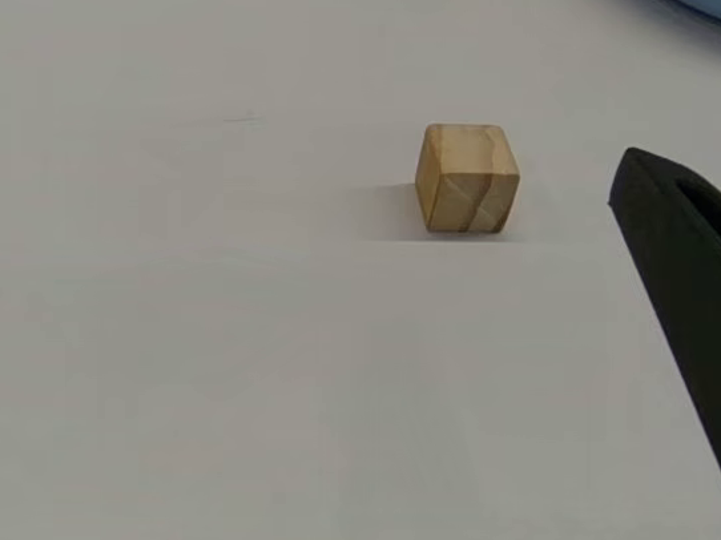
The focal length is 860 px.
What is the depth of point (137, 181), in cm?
29.1
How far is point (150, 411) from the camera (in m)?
0.22
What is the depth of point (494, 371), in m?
0.23
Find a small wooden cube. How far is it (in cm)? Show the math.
Location: (467, 180)
Opposite edges: (466, 124), (466, 233)
Apparent size = 233 - 124 = 109 px
Real size: about 3.5 cm
Distance from the camera = focal length * real size / apparent size = 860 * 3.5 / 109 = 27.6 cm
